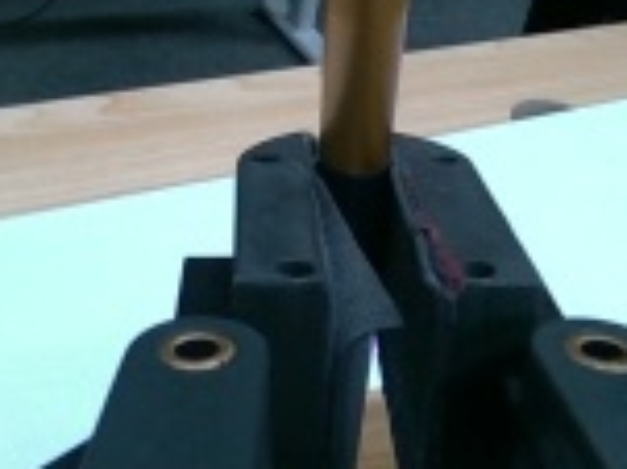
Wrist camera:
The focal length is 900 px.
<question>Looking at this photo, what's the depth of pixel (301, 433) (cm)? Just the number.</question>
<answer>8.3</answer>
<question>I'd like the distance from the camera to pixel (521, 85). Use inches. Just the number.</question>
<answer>19.1</answer>
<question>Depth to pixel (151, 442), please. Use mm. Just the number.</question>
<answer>62</answer>
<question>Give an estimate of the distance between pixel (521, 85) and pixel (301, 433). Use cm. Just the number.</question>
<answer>42.9</answer>
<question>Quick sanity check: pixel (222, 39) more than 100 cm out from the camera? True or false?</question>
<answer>True</answer>
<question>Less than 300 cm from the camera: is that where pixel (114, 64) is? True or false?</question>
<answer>True</answer>
